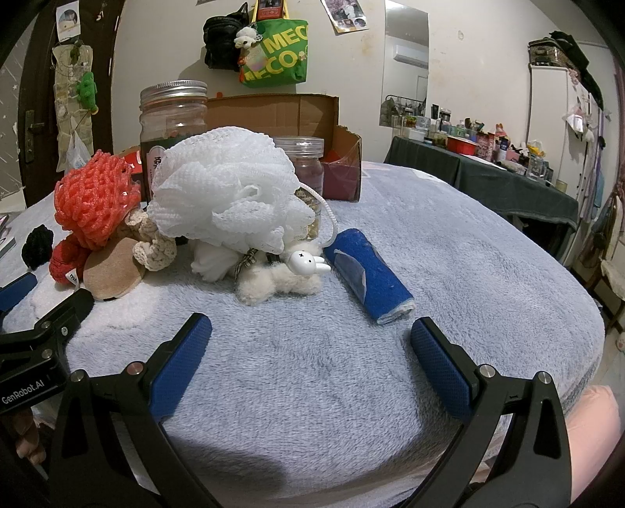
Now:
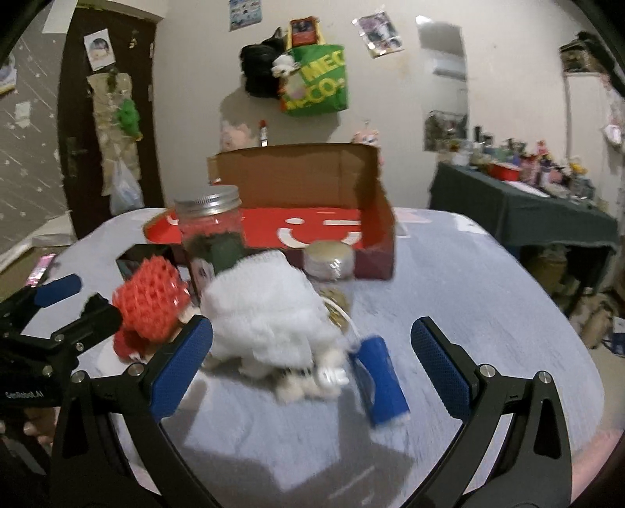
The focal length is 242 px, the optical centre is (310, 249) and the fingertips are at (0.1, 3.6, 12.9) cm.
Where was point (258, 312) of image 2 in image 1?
[223, 158]
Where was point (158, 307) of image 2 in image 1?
[103, 194]
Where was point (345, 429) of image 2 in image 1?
[336, 325]
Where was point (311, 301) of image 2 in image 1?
[283, 161]
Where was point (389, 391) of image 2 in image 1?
[382, 275]
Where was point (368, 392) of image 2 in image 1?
[356, 279]
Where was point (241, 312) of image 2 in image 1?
[204, 160]
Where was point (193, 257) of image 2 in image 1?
[149, 149]
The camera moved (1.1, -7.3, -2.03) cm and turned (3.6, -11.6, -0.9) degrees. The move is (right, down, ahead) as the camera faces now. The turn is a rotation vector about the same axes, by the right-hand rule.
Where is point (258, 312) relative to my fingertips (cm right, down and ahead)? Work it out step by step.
Match in image 1: (223, 158)
Lens distortion: large, but it mostly cancels out here
Corrected for the turn = (223, 158) rotated by (-3.6, 11.6, 0.9) degrees = (278, 178)
Shift in y = 178 − 312 = -134 px
Pixels from centre = 178 − 249 = -71 px
Depth = (focal length × move down − pixels from centre × move ahead) ÷ shift = (242 × (-7.3) − (-71) × (-2.03)) ÷ (-134) = (-1766.6 − 144.13) ÷ (-134) = -1910.73 ÷ (-134) = 14.3 cm
Right of the camera ≈ -3.2 cm
Down from the camera ≈ 3.9 cm
Offset = (right, down, depth) − fingertips = (-3.2, 3.9, 14.3) − (0.1, 3.6, 12.9) = (-3.3, 0.3, 1.4) cm
Would closing now pinch that exact spot? maybe
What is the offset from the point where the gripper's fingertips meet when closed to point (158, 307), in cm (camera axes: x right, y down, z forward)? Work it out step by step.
Match in image 1: (103, 194)
Lens distortion: too large to triangulate
Estimated depth ≈ 15.3 cm
Right of the camera ≈ -11.5 cm
Down from the camera ≈ 4.4 cm
Offset = (right, down, depth) − fingertips = (-11.5, 4.4, 15.3) − (0.1, 3.6, 12.9) = (-11.6, 0.8, 2.4) cm
Would closing now pinch that exact spot? no
